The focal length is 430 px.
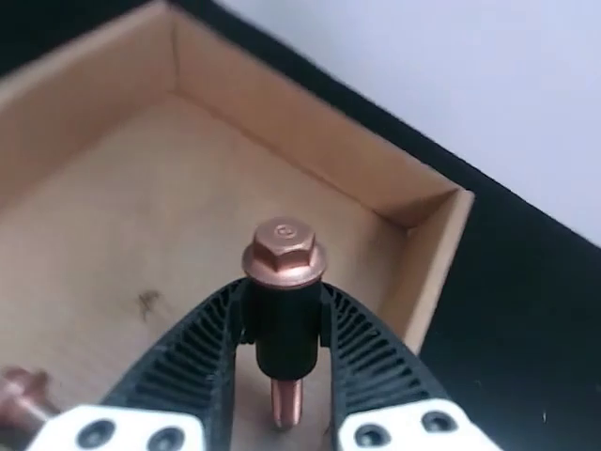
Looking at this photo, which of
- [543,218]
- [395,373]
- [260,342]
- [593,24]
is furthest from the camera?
[543,218]

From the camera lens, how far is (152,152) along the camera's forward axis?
21.2 cm

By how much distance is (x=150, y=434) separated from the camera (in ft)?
0.24

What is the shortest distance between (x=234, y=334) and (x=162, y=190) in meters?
0.11

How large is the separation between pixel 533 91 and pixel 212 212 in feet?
0.58

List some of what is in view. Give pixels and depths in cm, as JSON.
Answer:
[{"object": "open cardboard box", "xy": [122, 216], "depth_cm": 18.8}]

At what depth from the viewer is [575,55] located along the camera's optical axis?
0.661ft

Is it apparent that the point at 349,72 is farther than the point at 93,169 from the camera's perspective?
Yes

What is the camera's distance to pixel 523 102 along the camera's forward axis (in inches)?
9.00

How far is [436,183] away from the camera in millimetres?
197

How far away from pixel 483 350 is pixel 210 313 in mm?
148

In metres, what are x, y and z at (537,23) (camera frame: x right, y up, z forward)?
(0.113, 0.092, 0.201)

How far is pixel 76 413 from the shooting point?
76mm

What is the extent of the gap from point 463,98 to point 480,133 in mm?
25

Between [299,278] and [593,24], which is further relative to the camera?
[593,24]

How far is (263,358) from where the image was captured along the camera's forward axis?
125 millimetres

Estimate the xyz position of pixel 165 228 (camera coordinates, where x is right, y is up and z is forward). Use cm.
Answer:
(-5.8, -0.4, 19.0)

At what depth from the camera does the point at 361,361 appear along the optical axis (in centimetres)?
9.4
